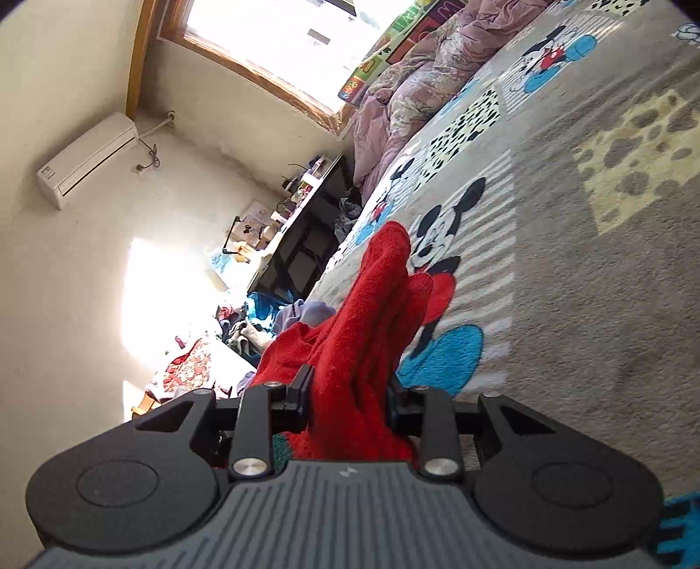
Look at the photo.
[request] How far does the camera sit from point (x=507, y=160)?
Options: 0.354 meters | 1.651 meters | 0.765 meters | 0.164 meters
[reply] 0.354 meters
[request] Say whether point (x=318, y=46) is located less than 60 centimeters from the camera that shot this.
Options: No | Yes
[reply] No
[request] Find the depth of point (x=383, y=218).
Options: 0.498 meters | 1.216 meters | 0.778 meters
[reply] 0.778 meters
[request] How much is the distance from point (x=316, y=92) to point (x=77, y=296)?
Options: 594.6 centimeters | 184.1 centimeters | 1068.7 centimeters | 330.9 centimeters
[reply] 184.1 centimeters
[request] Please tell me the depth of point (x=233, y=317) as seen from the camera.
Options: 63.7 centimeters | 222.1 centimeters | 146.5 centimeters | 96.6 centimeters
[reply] 146.5 centimeters
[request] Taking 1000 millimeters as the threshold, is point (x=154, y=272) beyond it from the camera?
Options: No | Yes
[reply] Yes
